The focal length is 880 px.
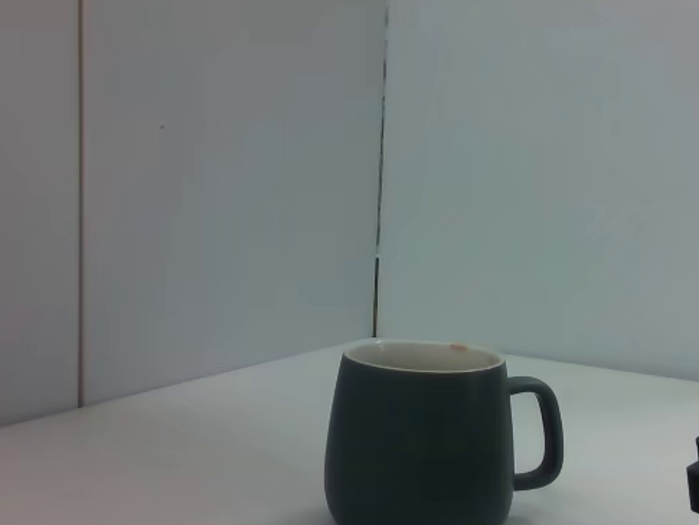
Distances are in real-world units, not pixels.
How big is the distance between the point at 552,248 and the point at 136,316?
398mm

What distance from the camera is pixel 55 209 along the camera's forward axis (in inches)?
24.01

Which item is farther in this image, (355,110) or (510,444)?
(355,110)

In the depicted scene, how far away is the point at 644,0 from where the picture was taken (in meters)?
0.784

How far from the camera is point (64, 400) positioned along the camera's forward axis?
0.629 metres

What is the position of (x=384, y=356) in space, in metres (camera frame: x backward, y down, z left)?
(-0.459, 0.050, -0.018)

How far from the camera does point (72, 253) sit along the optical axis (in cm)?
62.4

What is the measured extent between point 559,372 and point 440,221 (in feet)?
0.664

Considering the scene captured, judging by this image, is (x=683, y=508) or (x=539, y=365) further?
(x=539, y=365)

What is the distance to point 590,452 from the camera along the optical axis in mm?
561

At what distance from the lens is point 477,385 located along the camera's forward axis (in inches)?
16.05

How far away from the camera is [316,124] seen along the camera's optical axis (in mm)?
833

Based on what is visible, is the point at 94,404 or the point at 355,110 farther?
the point at 355,110

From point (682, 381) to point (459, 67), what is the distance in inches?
14.57

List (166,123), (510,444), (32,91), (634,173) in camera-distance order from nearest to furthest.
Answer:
(510,444) → (32,91) → (166,123) → (634,173)

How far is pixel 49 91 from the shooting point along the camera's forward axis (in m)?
0.599

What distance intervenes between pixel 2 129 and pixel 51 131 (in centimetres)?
3.6

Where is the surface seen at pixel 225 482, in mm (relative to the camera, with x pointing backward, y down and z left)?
(-494, 124, 69)

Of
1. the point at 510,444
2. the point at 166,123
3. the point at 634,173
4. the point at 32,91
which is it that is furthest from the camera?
the point at 634,173

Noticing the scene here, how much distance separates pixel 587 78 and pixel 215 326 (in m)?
0.408

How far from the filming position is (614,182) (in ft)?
2.646

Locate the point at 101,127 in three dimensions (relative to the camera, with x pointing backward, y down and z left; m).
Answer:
(-0.634, -0.095, 0.175)

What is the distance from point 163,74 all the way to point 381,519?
410mm
